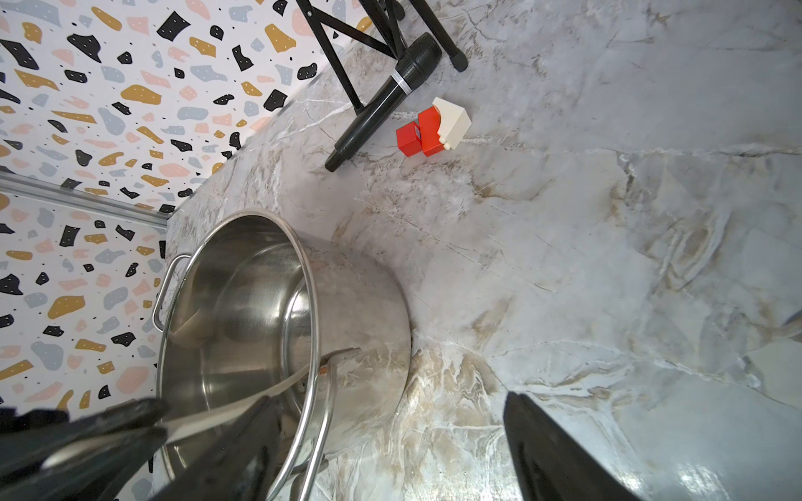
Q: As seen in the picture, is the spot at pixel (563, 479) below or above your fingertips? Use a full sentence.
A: In the picture, the spot at pixel (563, 479) is below the fingertips.
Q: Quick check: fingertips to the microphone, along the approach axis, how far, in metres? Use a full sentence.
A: Along the gripper's pointing direction, the microphone lies ahead of the fingertips by 0.387 m.
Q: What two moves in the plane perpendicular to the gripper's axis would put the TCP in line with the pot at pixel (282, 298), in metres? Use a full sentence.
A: To center the pot at pixel (282, 298) on the tool axis, the gripper moves 0.174 m to the left and 0.166 m down.
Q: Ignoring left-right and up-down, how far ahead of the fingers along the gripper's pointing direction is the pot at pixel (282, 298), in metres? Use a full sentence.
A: Measured along the approach axis, the fingertips are short of the pot by 0.288 m.
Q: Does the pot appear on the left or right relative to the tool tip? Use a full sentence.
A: For alignment with the pot, the direction of travel is left.
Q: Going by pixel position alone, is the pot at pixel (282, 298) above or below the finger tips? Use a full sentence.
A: In the photo, the pot at pixel (282, 298) is above the finger tips.
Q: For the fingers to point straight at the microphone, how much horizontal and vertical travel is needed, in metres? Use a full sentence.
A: Getting the TCP in line with the microphone takes 0.025 m to the right and 0.126 m up.
